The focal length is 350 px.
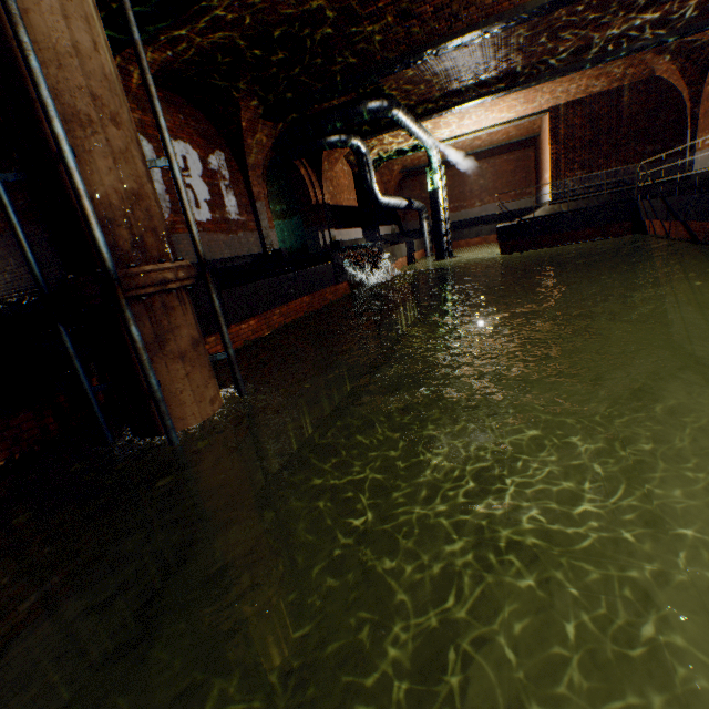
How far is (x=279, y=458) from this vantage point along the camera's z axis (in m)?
8.41

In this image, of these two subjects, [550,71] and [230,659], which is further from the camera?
[550,71]

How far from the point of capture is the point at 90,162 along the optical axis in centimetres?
311

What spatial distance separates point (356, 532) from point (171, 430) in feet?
16.2

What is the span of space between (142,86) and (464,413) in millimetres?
11865

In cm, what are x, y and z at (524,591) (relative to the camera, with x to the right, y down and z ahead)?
(270, 376, 564)

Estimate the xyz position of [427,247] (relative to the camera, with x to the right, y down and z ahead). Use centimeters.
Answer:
(482, -710, 2355)

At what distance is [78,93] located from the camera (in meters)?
3.00

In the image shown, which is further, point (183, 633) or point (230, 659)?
point (183, 633)

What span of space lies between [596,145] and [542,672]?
18.6 metres

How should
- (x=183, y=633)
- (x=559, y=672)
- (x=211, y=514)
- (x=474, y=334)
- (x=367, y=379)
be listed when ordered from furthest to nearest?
(x=474, y=334) > (x=367, y=379) > (x=183, y=633) > (x=559, y=672) > (x=211, y=514)

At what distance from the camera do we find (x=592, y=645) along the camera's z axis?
4.85 metres

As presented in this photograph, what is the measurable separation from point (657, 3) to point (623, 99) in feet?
21.2

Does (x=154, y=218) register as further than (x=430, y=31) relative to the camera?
No

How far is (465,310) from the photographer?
2373cm

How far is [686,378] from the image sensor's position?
9461 mm

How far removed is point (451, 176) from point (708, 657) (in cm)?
2800

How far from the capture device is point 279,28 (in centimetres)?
718

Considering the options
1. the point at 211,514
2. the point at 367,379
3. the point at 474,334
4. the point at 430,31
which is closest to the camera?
the point at 211,514

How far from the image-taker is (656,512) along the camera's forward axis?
6.41 metres

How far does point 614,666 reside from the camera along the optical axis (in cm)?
458

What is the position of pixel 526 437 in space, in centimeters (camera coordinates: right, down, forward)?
(465, 223, 958)

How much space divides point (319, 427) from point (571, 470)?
623cm
